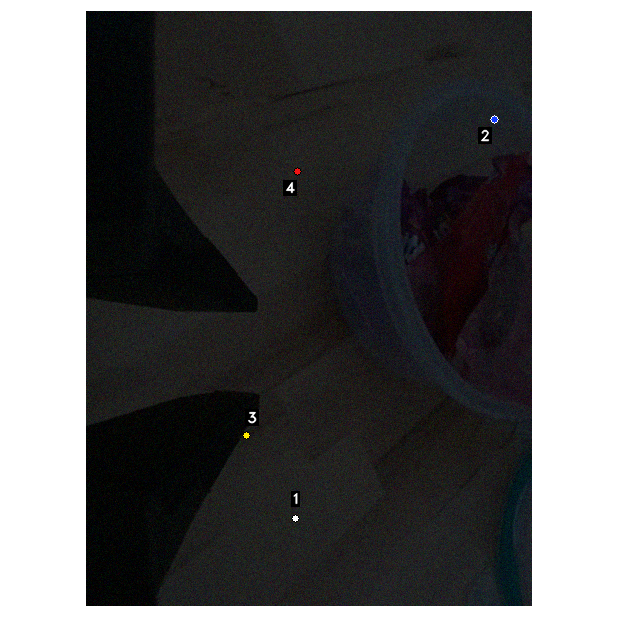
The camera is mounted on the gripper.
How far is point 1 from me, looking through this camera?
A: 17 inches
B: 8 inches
B
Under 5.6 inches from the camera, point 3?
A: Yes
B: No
B
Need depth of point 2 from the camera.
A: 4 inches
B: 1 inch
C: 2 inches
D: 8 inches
D
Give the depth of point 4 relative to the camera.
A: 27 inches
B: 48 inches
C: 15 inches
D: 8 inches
D
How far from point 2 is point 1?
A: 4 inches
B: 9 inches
B
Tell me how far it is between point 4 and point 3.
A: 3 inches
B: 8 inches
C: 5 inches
C
